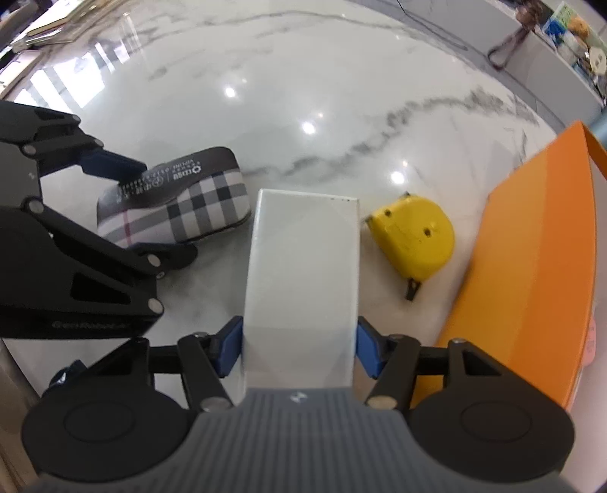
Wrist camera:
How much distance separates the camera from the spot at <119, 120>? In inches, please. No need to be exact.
approximately 8in
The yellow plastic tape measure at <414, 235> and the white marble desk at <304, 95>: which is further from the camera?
the white marble desk
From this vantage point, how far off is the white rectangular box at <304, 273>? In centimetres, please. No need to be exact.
approximately 13cm
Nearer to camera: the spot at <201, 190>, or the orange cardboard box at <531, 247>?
the orange cardboard box at <531, 247>
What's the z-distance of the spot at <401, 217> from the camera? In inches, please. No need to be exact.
approximately 7in
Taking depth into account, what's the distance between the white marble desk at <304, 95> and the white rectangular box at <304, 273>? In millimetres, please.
approximately 170mm
